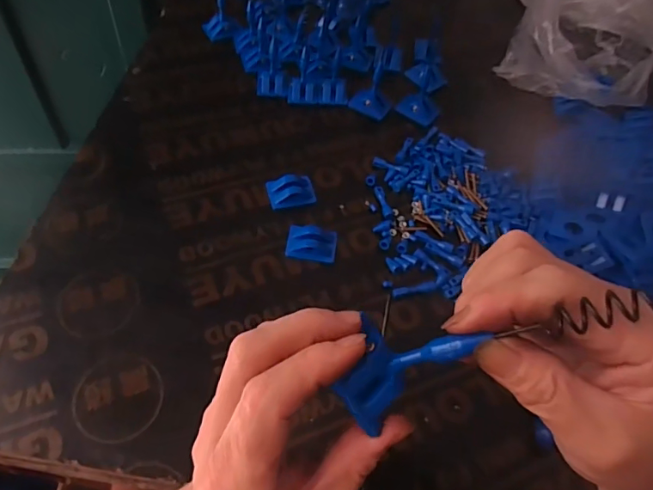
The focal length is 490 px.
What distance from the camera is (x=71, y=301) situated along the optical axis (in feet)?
1.27

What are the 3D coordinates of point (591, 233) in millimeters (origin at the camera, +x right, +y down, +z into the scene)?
(255, -11, 479)

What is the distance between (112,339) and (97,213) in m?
0.13

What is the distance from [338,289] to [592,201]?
0.28 meters

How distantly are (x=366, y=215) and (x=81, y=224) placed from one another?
261mm

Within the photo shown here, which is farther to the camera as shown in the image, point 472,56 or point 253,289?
point 472,56

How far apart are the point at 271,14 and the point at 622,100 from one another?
43.9 centimetres

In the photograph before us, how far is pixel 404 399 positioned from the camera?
0.37 metres

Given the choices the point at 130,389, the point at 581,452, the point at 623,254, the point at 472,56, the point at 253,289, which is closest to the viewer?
the point at 581,452

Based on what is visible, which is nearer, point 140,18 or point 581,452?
point 581,452

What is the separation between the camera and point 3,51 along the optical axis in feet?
2.55

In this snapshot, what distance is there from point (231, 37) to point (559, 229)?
44.5cm

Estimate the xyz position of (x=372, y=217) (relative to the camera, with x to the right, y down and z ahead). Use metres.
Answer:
(0.044, -0.027, 0.475)

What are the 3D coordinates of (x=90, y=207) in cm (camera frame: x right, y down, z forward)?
(-21.5, -3.4, 44.0)

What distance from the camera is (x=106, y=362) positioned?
0.37 m

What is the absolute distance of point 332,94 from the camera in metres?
0.56

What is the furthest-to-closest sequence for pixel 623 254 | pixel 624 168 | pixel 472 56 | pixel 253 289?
pixel 472 56 > pixel 624 168 > pixel 623 254 > pixel 253 289

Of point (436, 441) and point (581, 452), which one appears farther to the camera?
point (436, 441)

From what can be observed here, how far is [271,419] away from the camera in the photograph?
0.18 m

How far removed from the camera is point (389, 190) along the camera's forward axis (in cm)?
49.5

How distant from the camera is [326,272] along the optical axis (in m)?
0.43

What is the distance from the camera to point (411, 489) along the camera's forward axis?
33.9 cm

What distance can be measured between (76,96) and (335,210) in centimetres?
64.5
